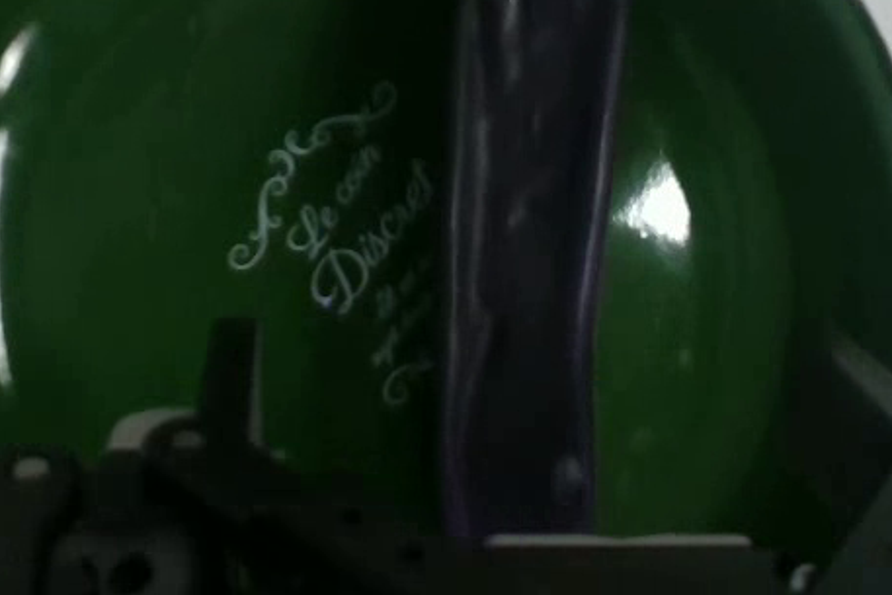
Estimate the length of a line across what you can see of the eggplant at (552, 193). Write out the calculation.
Real span ≈ 3.1 cm
Edge pixels: (451, 186), (610, 197)
Span in pixels = √((610 - 451)² + (197 - 186)²) = 159 px
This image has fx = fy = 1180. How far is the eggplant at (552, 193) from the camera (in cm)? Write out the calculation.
Depth = focal length · real span / span in pixels = 1180 · 3.1 / 159 = 23.0 cm
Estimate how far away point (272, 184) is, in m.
0.26
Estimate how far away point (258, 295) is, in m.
0.26
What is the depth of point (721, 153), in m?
0.26
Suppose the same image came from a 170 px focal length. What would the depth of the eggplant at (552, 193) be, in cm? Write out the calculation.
Depth = focal length · real span / span in pixels = 170 · 3.1 / 159 = 3.3 cm
